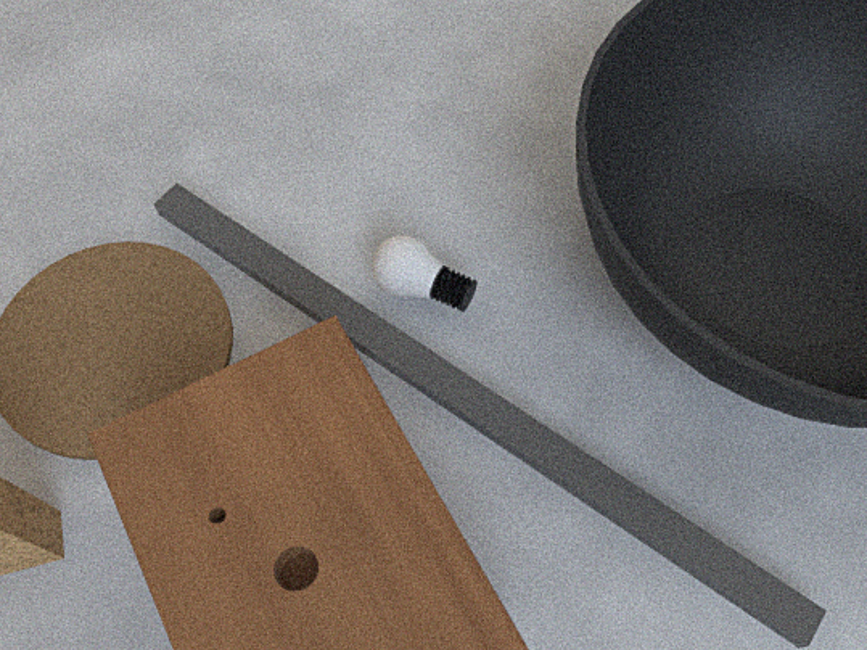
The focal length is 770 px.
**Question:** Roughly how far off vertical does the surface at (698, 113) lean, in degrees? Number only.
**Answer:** 41

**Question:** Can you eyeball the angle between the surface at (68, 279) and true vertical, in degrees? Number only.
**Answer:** 90

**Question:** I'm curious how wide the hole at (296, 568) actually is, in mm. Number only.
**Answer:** 12

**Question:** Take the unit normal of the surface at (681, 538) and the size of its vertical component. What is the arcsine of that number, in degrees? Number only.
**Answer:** 90

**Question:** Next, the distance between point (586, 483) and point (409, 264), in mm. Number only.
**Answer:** 102

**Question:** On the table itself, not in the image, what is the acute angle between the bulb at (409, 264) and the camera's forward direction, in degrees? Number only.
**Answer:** 64

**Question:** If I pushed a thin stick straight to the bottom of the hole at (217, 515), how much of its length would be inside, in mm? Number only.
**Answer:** 9

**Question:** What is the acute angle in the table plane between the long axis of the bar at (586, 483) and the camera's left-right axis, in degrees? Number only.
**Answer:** 36

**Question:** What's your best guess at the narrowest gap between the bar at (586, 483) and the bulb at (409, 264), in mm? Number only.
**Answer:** 9

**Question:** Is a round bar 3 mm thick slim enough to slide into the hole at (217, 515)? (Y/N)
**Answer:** Y

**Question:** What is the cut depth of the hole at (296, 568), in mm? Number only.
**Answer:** 11

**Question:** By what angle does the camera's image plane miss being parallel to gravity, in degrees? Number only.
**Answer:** 62

